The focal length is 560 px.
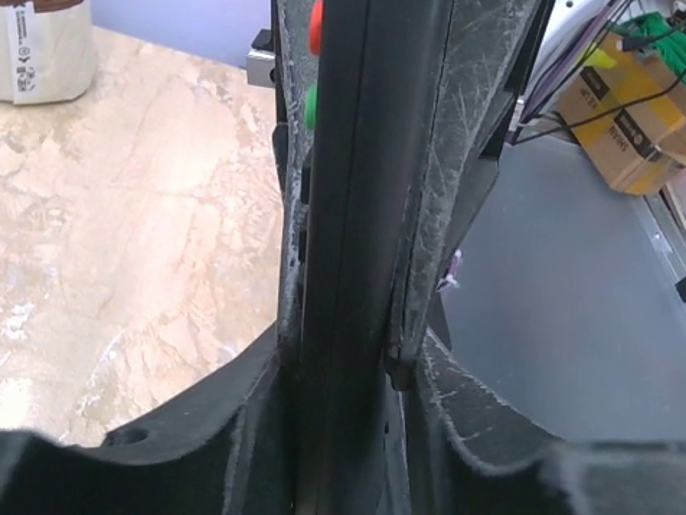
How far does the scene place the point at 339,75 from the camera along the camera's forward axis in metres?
0.076

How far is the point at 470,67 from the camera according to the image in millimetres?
99

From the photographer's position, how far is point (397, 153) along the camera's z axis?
0.084 m

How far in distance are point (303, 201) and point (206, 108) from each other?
55.2 centimetres

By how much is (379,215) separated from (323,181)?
0.037 feet

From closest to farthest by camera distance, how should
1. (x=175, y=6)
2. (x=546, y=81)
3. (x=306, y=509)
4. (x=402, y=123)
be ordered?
(x=402, y=123) → (x=306, y=509) → (x=175, y=6) → (x=546, y=81)

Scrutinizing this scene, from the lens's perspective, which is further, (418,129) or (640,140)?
(640,140)

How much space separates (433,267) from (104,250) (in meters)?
0.418

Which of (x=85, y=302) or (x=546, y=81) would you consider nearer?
(x=85, y=302)

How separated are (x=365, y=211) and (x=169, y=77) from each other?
59.8cm

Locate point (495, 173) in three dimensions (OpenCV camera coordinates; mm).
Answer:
(41, -23, 149)

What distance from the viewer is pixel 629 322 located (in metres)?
0.652

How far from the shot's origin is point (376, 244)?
9.2cm

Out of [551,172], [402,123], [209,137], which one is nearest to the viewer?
[402,123]

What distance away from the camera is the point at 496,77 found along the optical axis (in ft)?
0.325

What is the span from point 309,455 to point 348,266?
44 mm

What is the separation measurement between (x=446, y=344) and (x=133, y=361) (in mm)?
269

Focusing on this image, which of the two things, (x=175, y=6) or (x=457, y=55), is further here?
(x=175, y=6)

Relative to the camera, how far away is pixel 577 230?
732mm

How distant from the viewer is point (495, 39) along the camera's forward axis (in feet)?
0.325

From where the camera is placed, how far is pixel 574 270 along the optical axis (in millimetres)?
673

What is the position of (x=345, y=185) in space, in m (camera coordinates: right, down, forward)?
(0.000, -0.011, 0.084)

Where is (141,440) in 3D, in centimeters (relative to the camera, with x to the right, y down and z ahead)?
(-2.5, 2.3, 7.3)
